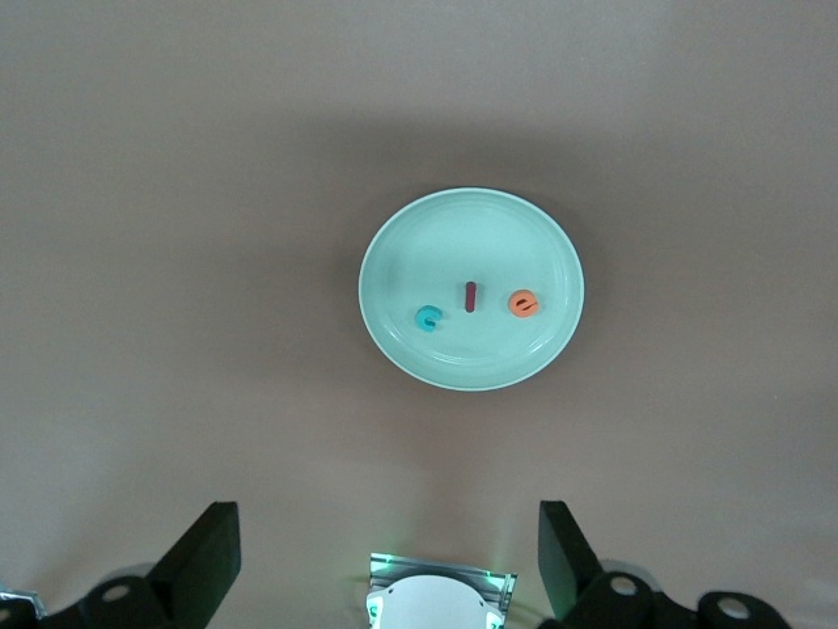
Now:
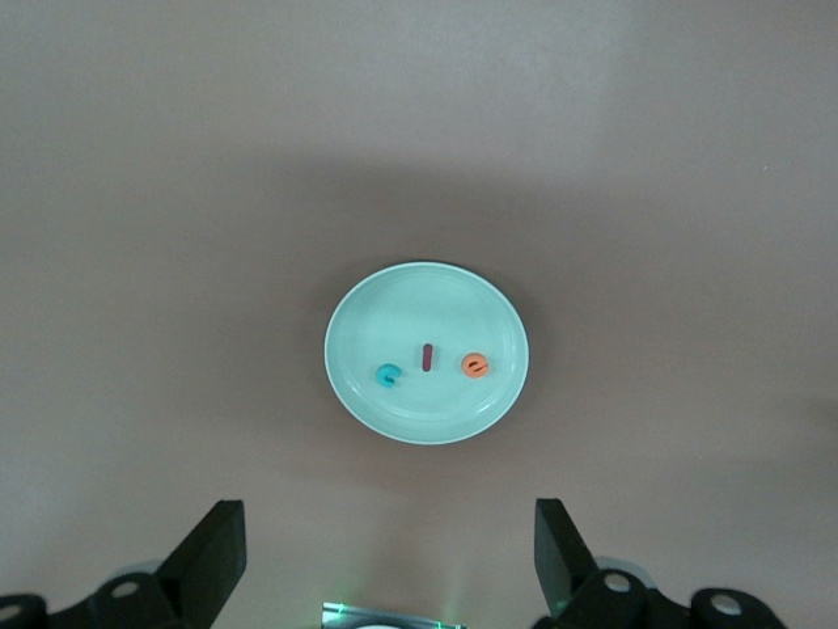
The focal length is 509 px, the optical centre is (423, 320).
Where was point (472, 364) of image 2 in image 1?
[520, 303]
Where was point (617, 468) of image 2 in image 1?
[680, 410]
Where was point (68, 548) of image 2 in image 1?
[117, 505]
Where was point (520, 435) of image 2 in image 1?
[573, 378]
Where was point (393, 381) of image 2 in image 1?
[434, 325]
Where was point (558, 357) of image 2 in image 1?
[616, 290]
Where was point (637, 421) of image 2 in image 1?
[703, 358]
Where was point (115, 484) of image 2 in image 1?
[155, 442]
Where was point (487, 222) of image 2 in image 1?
[535, 138]
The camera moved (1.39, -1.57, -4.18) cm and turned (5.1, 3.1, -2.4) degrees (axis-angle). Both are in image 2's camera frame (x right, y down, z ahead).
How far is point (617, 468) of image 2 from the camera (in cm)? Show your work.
Match in image 1: (680, 410)
Lens distortion: small
With the camera's turn undone = (680, 410) rotated by (-5.1, -3.1, 2.4) degrees = (646, 465)
Shift in x = 646 - 617 = 29 px
Pixels from centre = 646 - 423 = 223 px
Depth = (focal length · move right - pixels from centre · move ahead) / shift = (509 · 1.39 - 223 · (-4.18)) / 29 = (707.51 - (-932.14)) / 29 = 1639.65 / 29 = 56.5 cm
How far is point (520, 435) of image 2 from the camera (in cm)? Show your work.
Match in image 1: (573, 378)
Lens distortion: small
With the camera's turn undone = (573, 378) rotated by (-5.1, -3.1, 2.4) degrees = (542, 429)
Shift in x = 542 - 520 = 22 px
Pixels from centre = 542 - 423 = 119 px
Depth = (focal length · move right - pixels from centre · move ahead) / shift = (509 · 1.39 - 119 · (-4.18)) / 22 = (707.51 - (-497.42)) / 22 = 1204.93 / 22 = 54.8 cm
